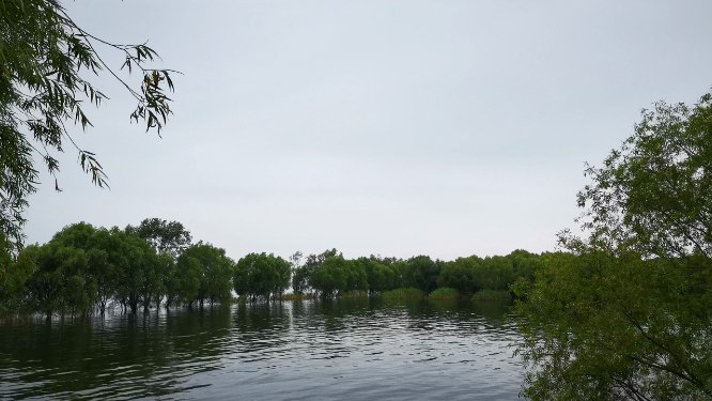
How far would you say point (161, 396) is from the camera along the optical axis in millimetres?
26016

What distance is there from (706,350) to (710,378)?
1.39 metres

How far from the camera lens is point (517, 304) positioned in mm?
22031

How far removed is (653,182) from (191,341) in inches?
1788

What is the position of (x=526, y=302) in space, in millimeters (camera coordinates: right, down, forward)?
(8195, 4881, 23094)

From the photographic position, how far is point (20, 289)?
67.2 m

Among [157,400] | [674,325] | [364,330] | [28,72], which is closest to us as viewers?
[28,72]

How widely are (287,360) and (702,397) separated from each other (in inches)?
1100

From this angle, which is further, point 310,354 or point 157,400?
point 310,354

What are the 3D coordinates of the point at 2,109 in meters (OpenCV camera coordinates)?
(-7.85, -2.02, 10.67)

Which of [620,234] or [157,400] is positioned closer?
[620,234]

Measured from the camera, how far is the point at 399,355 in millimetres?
39688

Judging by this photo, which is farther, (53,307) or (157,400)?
(53,307)

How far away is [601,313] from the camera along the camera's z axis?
19.4 meters

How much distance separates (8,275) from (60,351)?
3246 cm

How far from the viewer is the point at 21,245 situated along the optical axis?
53.8 feet

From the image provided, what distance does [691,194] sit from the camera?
18.0 m

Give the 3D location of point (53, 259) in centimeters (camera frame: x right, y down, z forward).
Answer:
(-4604, 896, 7325)

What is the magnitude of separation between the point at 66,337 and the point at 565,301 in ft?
178

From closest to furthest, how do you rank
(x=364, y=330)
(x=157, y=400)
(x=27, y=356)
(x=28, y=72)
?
(x=28, y=72), (x=157, y=400), (x=27, y=356), (x=364, y=330)

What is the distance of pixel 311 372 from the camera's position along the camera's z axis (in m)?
32.7

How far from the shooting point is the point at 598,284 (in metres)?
19.7

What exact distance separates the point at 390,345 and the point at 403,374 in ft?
45.6
